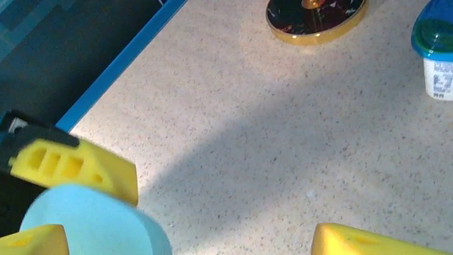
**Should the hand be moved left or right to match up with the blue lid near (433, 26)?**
Going by the photo, right.

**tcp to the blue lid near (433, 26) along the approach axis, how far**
Around 25.8 centimeters to go.

